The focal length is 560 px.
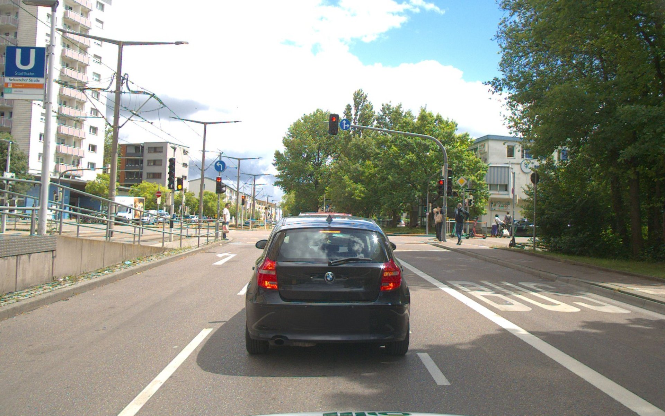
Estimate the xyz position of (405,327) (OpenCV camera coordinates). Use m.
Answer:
(0.65, 1.12, 5.40)

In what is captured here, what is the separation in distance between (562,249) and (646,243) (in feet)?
9.95

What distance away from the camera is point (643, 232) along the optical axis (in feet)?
70.5

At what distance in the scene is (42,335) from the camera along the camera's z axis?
21.8 feet

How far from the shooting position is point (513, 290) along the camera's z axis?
1120cm

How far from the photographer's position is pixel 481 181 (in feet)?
186

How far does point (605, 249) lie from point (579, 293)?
1047cm

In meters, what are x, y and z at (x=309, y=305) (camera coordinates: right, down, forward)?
(-0.27, 0.91, 5.28)

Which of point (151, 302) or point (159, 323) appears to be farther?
point (151, 302)

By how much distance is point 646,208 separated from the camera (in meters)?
19.4

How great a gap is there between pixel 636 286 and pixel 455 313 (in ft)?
15.4

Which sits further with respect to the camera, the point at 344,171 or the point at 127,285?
the point at 344,171

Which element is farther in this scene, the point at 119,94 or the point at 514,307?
the point at 119,94

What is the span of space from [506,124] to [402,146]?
1451 inches

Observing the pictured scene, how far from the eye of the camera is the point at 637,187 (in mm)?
19419

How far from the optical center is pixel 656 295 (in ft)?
31.9

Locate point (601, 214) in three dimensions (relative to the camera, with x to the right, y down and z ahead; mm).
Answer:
(9495, 328, 20126)

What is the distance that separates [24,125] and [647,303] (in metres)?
86.2

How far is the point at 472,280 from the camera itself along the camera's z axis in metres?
12.9

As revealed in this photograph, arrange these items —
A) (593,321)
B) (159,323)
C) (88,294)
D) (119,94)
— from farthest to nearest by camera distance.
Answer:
(119,94), (88,294), (593,321), (159,323)

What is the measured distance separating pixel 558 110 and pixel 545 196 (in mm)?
8720

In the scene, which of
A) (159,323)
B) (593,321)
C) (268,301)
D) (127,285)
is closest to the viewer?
(268,301)

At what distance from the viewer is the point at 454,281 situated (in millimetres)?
12577
